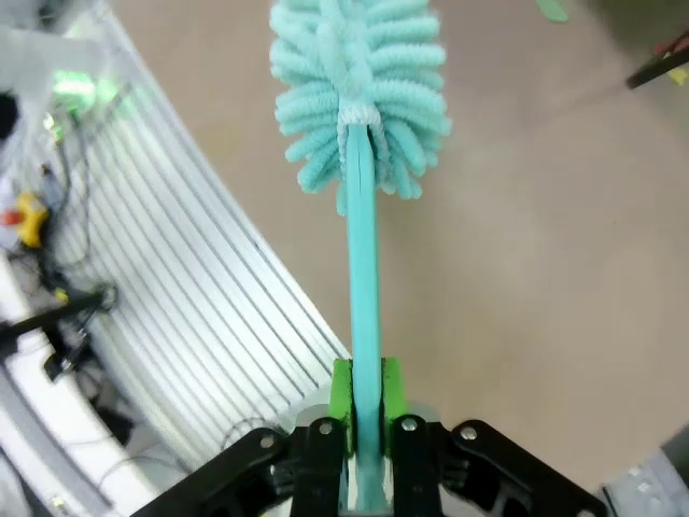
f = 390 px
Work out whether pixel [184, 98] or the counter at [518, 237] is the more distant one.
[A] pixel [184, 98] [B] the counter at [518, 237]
A
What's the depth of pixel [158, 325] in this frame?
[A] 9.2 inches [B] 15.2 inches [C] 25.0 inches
C
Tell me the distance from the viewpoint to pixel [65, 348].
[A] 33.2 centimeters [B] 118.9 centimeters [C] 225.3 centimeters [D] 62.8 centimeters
D
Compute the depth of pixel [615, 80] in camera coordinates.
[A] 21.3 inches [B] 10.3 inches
B
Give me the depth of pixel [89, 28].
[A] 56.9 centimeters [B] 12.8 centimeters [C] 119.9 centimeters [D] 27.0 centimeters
A
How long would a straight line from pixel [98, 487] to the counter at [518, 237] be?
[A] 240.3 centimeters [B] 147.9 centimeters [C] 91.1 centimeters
C
